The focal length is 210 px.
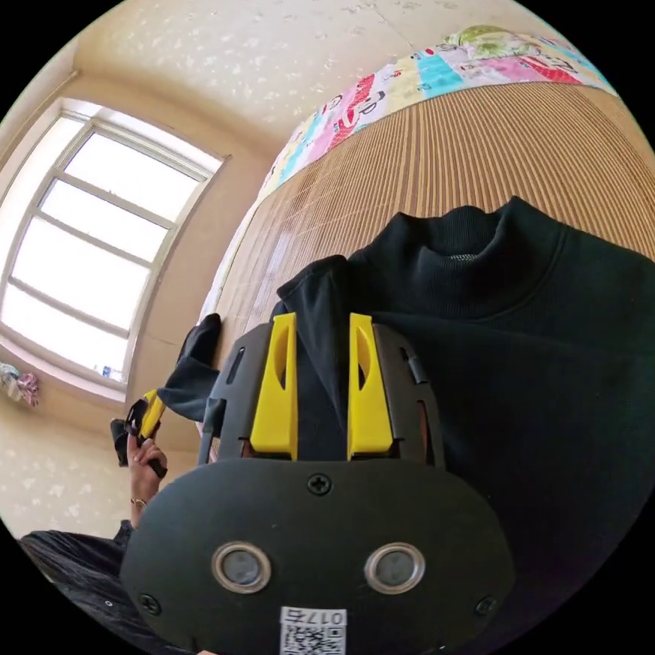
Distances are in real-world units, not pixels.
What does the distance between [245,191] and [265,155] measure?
32.1 cm

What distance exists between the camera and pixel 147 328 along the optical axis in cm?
84.3

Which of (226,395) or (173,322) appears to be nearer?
(226,395)

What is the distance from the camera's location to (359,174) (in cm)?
25.3

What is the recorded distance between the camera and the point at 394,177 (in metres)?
0.202

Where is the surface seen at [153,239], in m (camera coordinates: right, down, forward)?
(-1.026, -0.517, 0.909)

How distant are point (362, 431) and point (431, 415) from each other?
0.088ft

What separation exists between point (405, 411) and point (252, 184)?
1.420 m

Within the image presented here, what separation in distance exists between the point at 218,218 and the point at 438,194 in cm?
119.5

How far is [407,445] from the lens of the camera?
0.059 meters

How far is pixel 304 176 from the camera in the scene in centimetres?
40.7

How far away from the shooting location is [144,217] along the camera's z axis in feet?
2.756

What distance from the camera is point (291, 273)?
291 millimetres

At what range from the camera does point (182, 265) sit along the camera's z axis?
0.915 m

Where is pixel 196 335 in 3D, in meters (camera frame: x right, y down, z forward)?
(-0.297, 0.020, 0.421)

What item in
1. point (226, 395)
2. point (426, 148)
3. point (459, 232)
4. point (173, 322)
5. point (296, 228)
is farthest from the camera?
point (173, 322)

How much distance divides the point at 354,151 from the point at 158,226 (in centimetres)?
126.2

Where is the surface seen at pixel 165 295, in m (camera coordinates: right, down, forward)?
(-0.842, -0.161, 0.884)

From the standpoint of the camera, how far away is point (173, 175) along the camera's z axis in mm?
901

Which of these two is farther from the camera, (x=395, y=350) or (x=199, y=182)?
(x=199, y=182)

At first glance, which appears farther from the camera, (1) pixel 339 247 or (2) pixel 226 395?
(1) pixel 339 247

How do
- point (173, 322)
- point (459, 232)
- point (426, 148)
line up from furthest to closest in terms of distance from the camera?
point (173, 322) → point (426, 148) → point (459, 232)
